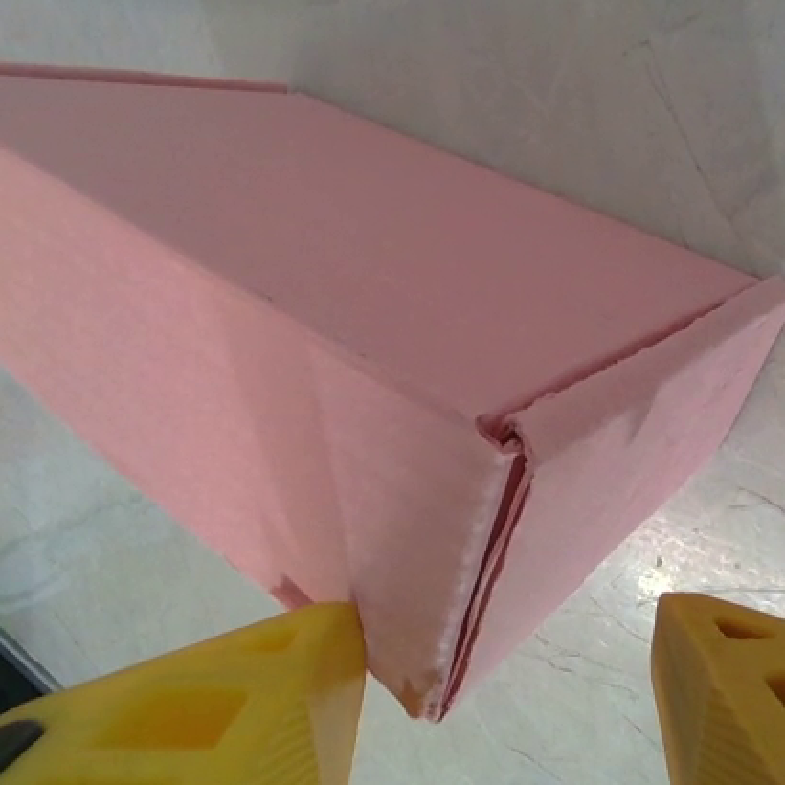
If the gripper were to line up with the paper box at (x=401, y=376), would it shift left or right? left
